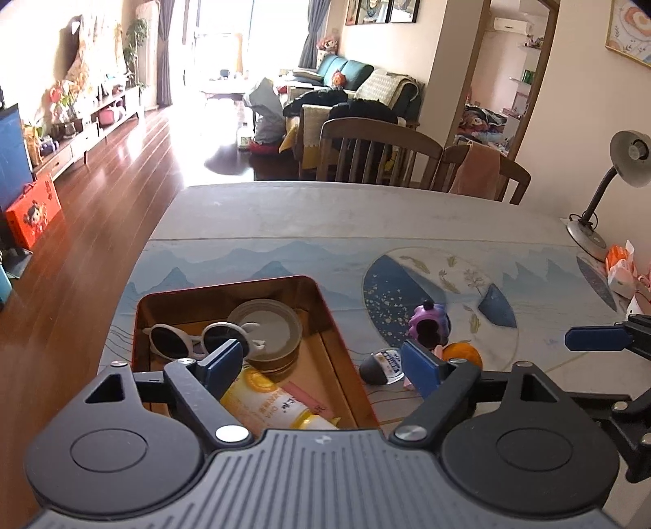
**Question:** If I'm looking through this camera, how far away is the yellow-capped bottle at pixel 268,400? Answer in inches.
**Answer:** Roughly 8.6 in.

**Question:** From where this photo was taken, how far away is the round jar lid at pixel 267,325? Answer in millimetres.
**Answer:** 299 mm, roughly.

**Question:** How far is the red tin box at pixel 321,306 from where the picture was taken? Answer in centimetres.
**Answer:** Maybe 29.6 cm.

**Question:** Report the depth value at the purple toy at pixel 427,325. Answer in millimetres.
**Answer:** I'd estimate 306 mm.

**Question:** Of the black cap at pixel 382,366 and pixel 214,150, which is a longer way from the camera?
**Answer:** Pixel 214,150, by depth.

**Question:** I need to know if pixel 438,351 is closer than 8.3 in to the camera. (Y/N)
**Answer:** N

